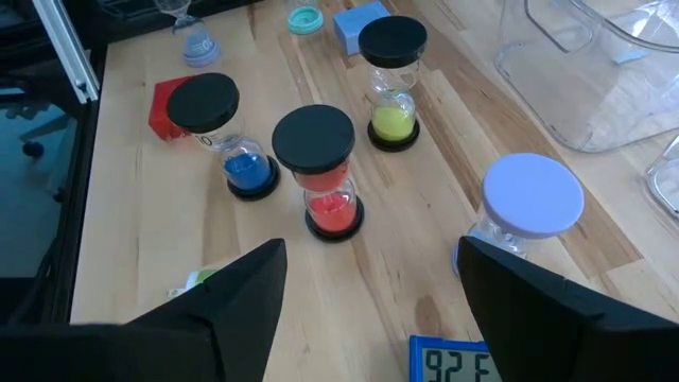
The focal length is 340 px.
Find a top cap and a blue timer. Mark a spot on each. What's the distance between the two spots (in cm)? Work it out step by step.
Top cap: pixel (204, 101), depth ≈ 21.5 cm
Blue timer: pixel (447, 361), depth ≈ 20.2 cm
Difference in the image plane ≈ 21.7 cm
Depth difference = 21.5 − 20.2 = 1.3 cm
Straight-line distance = √(difference in the image plane² + depth difference²) = √(21.7² + 1.3²) = 21.7 cm
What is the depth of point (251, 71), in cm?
38.2
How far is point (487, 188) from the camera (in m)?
0.164
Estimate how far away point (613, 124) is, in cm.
25.5
